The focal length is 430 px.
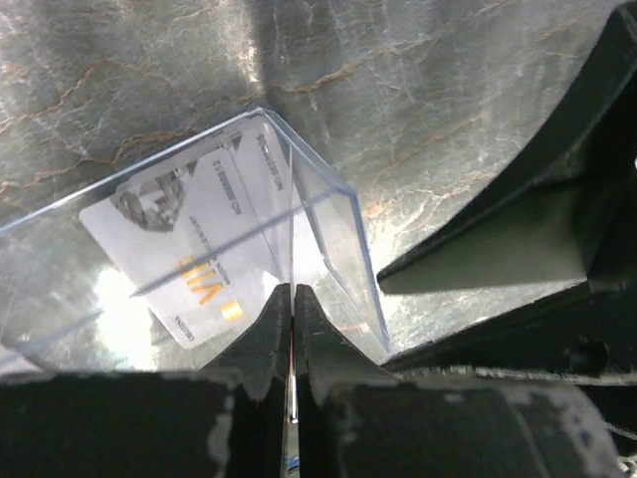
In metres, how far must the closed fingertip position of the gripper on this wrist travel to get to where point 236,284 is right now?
0.06

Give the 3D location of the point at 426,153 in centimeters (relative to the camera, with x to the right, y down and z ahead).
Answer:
(5.0, -4.0, 20.5)

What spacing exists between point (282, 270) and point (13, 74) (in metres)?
0.13

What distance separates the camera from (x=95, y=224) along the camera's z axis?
0.15 metres

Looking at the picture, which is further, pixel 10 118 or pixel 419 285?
pixel 419 285

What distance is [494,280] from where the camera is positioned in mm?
167

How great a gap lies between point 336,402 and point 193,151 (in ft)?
0.45

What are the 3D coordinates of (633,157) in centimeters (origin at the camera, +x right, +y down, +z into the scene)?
(8.5, -2.2, 11.9)

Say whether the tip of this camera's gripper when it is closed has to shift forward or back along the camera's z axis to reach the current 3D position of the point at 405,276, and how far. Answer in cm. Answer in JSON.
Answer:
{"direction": "forward", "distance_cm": 1.9}

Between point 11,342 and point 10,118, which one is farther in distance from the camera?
point 11,342

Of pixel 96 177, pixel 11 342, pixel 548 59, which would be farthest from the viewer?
pixel 548 59

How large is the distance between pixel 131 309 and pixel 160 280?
0.77 inches

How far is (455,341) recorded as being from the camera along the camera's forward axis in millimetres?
133

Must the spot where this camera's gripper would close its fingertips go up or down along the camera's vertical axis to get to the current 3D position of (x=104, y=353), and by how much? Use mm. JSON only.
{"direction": "down", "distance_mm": 34}

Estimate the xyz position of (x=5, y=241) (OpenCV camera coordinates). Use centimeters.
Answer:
(-10.9, 0.1, 14.4)

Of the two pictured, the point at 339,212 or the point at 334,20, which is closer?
the point at 334,20

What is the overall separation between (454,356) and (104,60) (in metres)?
0.14

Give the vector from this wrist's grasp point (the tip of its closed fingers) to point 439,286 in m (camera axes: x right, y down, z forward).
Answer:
(0.056, 0.000, 0.024)

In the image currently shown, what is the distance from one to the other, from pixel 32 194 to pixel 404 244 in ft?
0.57

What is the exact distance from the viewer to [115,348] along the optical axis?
7.67 inches

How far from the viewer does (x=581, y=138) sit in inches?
4.42

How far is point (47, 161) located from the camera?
0.14m

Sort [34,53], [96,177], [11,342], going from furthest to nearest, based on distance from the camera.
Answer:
[11,342] > [96,177] > [34,53]

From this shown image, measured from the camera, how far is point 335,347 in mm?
91

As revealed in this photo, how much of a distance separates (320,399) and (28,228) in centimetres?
14.7

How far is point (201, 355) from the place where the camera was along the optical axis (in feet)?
0.72

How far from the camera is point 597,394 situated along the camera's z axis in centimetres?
12.5
